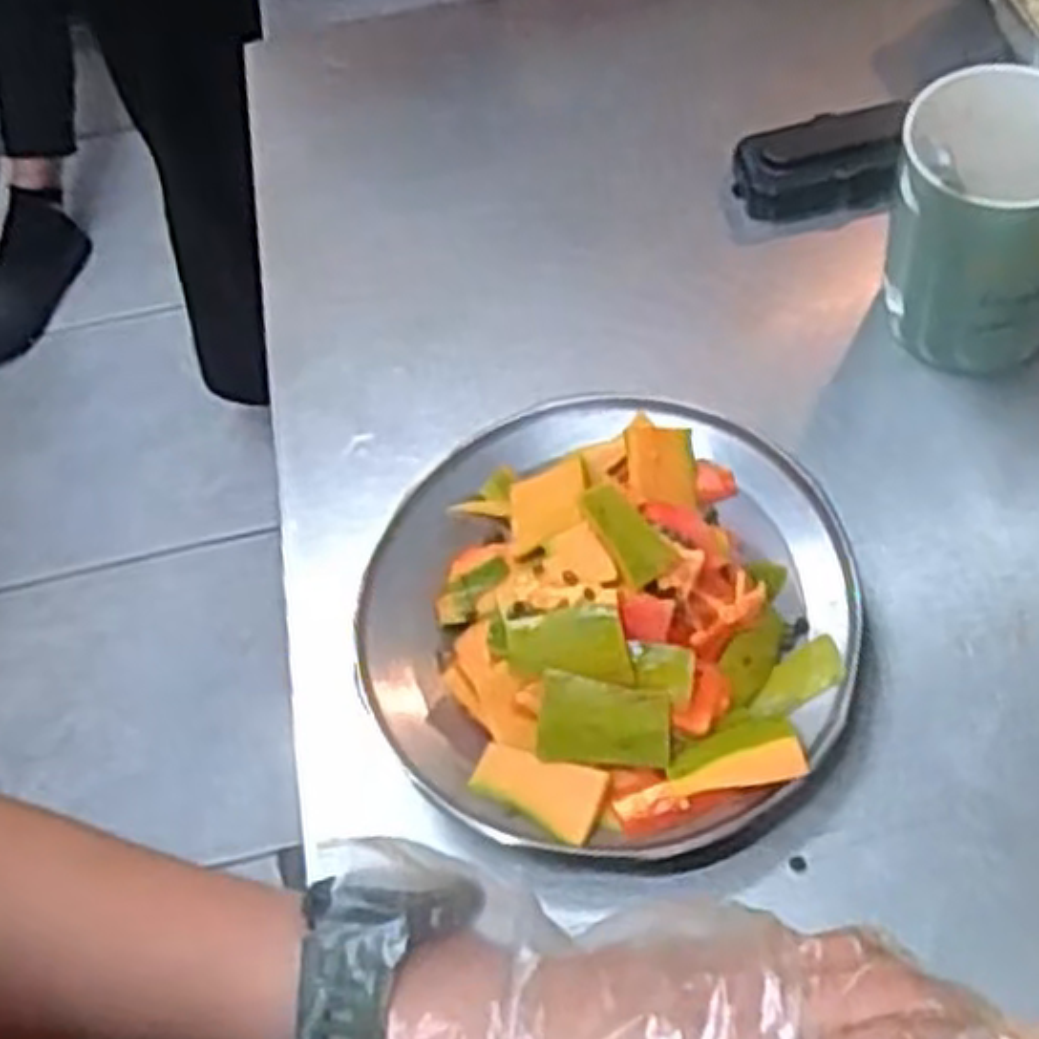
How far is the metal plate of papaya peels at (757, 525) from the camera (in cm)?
52.7
